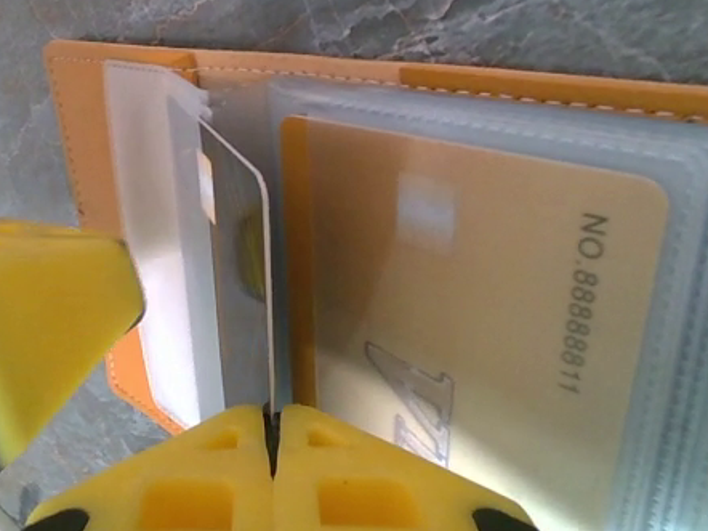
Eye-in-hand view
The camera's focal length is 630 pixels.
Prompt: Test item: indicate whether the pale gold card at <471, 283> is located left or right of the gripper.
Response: right

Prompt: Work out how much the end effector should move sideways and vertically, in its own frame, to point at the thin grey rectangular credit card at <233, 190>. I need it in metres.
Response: 0.007 metres left, 0.031 metres up

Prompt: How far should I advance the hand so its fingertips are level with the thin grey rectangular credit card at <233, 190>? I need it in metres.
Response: 0.022 metres

